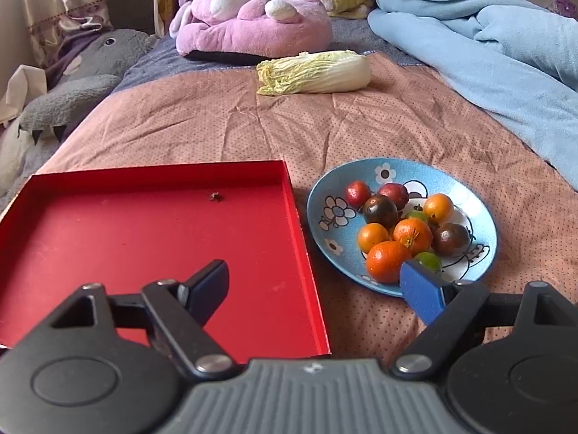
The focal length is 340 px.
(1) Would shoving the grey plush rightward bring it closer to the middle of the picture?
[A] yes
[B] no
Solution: [A] yes
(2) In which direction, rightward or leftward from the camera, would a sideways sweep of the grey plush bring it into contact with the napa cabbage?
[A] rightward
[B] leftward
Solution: [A] rightward
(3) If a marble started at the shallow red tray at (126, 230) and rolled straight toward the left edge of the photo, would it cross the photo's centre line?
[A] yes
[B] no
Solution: [B] no
